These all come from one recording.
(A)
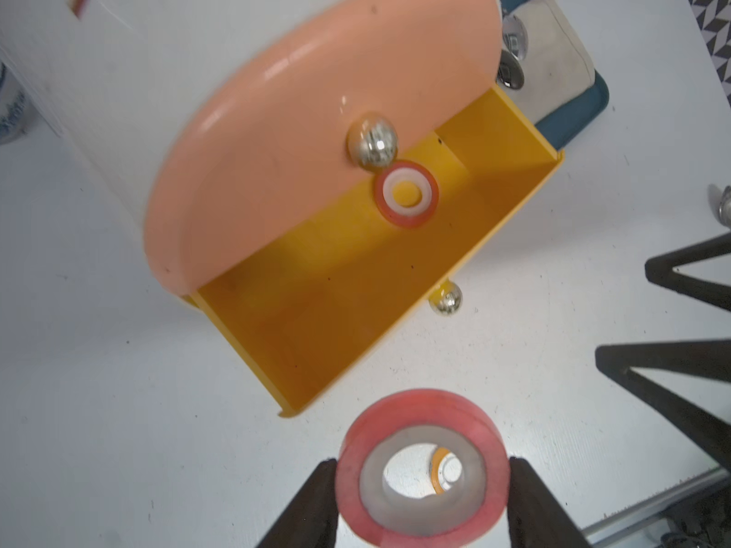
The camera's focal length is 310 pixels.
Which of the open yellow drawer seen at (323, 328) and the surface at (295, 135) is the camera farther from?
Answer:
The open yellow drawer seen at (323, 328) is the more distant one.
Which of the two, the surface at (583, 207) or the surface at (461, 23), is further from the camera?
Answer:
That's the surface at (583, 207).
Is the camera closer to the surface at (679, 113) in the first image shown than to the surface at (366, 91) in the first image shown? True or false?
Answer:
False
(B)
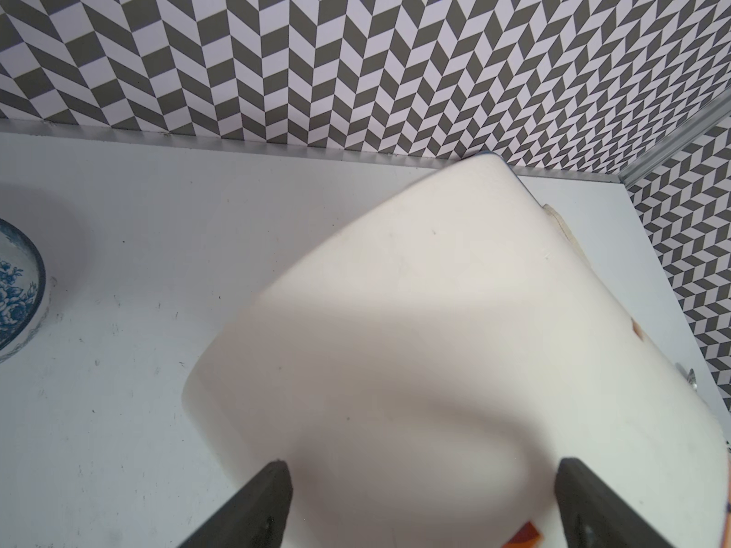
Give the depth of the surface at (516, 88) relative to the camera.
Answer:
Close to 410 millimetres.
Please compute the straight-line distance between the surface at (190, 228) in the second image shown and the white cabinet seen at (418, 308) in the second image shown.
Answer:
Approximately 325 millimetres.
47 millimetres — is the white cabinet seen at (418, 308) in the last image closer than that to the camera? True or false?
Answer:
False
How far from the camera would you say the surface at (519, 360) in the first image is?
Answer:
The surface at (519, 360) in the first image sits about 331 millimetres away.
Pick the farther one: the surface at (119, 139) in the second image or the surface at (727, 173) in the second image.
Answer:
That would be the surface at (727, 173) in the second image.
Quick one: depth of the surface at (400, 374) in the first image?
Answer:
323 millimetres or so.
